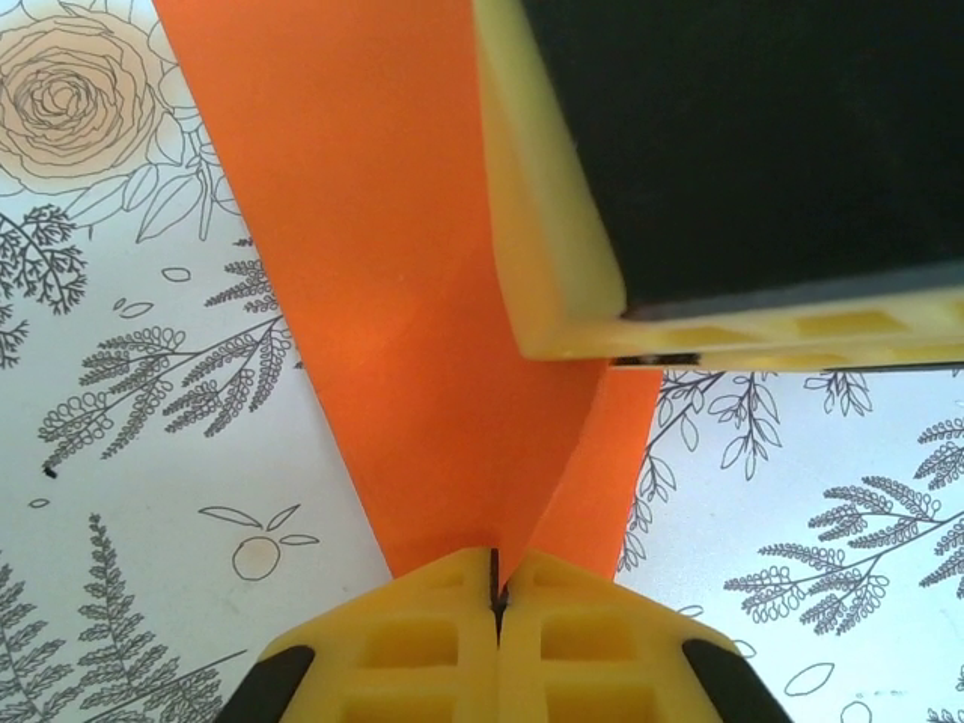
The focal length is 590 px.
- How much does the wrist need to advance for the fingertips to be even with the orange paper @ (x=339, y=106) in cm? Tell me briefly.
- 6.9 cm along the approach axis.
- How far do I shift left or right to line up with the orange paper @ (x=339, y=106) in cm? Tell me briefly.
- From here, 3.4 cm to the left.
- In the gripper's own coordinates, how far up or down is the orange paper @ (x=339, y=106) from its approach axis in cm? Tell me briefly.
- Moving 6.7 cm up aligns it.
